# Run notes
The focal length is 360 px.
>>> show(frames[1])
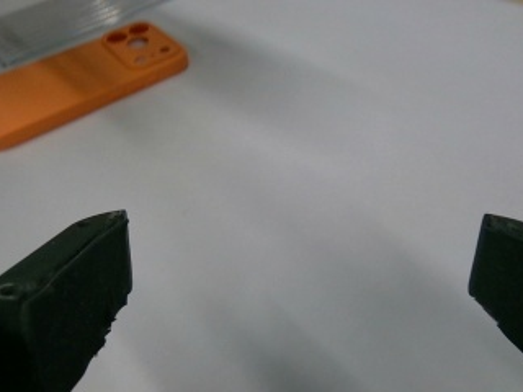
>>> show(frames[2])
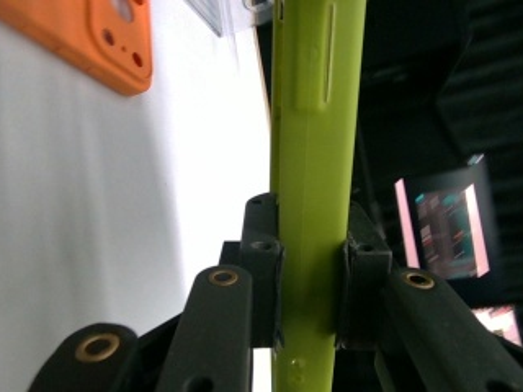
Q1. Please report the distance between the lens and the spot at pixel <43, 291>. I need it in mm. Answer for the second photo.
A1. 130

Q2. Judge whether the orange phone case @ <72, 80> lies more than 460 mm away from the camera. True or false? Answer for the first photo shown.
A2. False.

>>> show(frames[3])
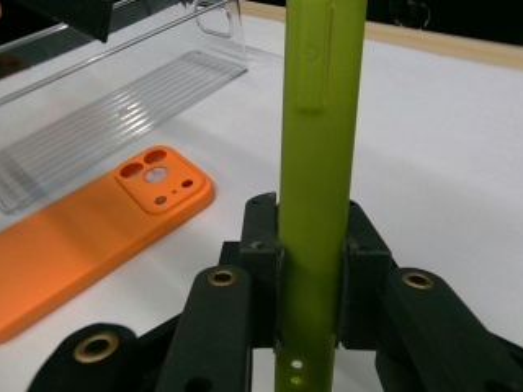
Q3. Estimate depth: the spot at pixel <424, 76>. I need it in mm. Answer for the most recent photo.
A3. 317

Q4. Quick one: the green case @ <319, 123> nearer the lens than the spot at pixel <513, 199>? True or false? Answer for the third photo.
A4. True.

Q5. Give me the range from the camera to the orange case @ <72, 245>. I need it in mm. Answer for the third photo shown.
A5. 213

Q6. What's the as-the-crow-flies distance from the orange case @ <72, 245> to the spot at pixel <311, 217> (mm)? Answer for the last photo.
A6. 186

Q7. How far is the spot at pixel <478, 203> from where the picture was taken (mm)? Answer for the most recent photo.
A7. 210

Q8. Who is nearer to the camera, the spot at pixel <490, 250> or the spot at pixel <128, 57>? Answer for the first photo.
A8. spot at pixel <490, 250>

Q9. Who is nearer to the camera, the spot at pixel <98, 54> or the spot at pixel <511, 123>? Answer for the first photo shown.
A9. spot at pixel <511, 123>

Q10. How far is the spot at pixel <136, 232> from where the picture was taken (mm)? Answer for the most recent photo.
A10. 214

